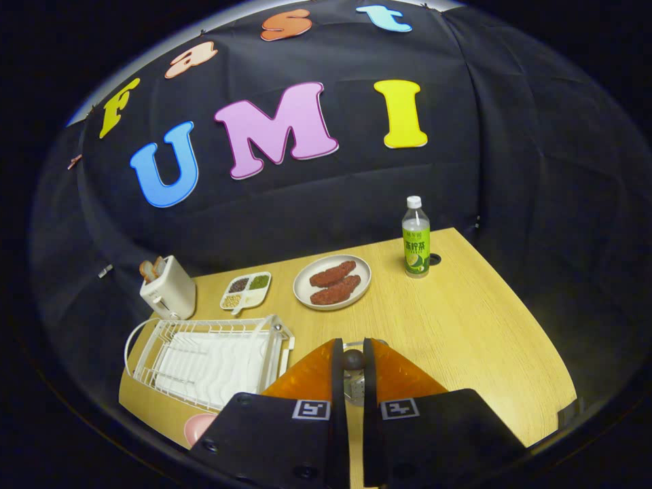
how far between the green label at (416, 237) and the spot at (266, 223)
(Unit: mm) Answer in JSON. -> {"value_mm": 489}
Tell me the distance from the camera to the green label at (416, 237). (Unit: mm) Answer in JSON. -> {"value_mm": 435}
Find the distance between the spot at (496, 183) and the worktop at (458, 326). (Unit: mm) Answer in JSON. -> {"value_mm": 659}
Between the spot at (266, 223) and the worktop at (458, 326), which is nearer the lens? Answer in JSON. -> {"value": "worktop at (458, 326)"}
